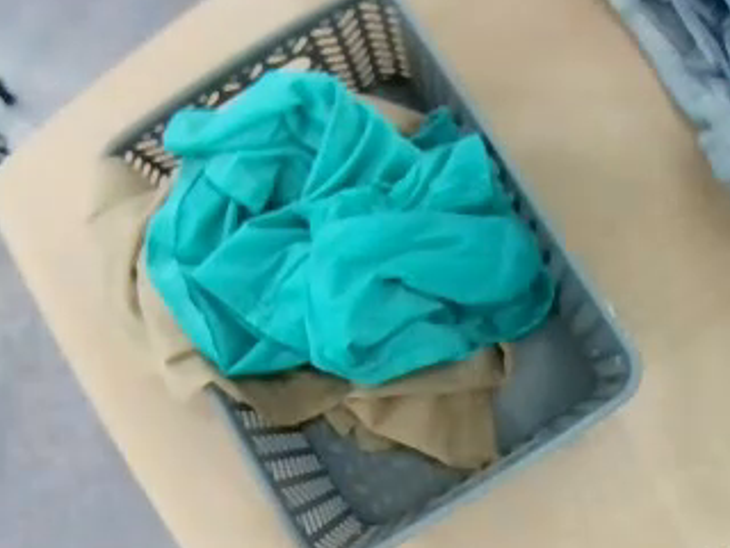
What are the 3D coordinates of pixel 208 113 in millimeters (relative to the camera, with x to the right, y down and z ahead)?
(-96, -97, 495)

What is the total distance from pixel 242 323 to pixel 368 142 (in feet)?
0.408

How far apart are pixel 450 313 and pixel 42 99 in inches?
59.74

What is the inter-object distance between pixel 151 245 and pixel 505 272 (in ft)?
0.670

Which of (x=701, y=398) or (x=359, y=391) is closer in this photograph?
(x=359, y=391)

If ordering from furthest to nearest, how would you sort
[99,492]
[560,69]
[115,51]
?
[115,51]
[99,492]
[560,69]

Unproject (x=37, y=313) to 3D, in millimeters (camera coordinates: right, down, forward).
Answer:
(-684, 74, 1644)

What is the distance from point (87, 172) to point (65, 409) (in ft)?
3.519

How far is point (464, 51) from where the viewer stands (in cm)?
62.0

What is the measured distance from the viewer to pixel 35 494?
5.213 feet

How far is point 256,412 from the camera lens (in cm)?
50.1

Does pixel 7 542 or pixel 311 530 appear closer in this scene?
pixel 311 530

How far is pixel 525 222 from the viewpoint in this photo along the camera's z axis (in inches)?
19.44

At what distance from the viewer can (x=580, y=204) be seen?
585 millimetres

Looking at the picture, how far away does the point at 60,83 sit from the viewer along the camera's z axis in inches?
67.57

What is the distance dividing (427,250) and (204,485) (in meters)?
0.288

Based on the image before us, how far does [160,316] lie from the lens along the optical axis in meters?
0.480

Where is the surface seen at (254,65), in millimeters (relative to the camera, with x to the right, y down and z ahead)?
(-73, -133, 519)

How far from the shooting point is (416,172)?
45.9 centimetres

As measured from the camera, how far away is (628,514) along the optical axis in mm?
543

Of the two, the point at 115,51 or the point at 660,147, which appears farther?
the point at 115,51

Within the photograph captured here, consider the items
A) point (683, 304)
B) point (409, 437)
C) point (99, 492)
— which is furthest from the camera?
point (99, 492)

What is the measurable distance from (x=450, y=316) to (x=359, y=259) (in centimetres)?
8.3
